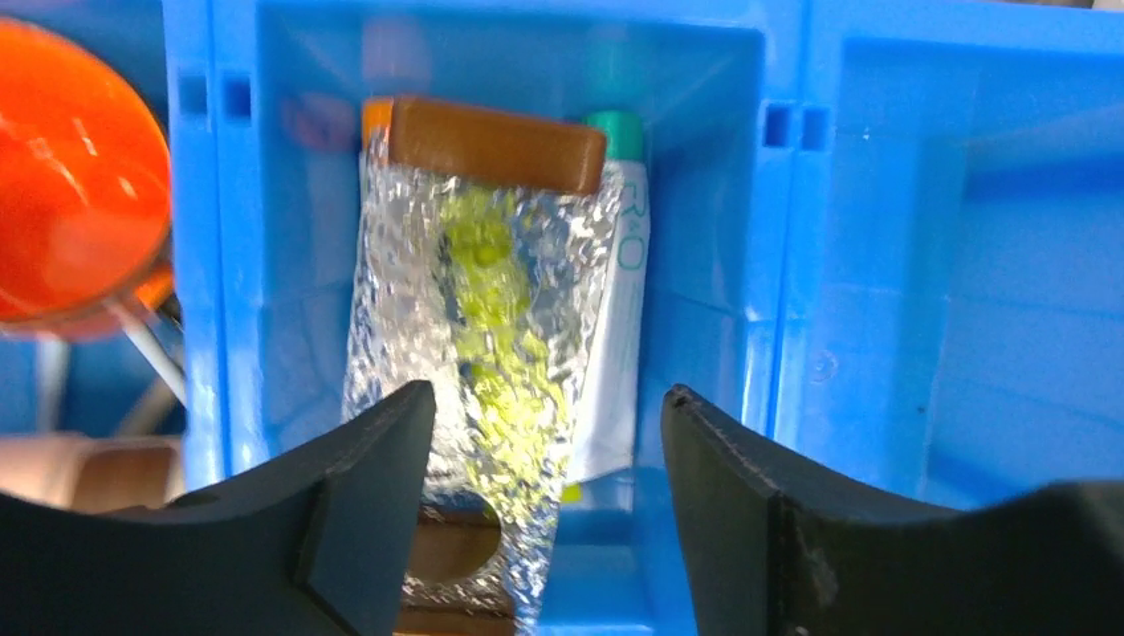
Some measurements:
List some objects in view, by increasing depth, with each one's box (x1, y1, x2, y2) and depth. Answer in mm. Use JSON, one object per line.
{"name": "brown cylindrical object", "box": [388, 97, 607, 195], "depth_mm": 154}
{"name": "clear plastic package", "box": [343, 129, 622, 633], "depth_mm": 174}
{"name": "orange bowl", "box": [0, 19, 172, 338], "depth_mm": 217}
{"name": "white tube", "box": [567, 160, 651, 484], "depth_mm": 257}
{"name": "blue plastic bin", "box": [168, 0, 1124, 636], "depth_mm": 276}

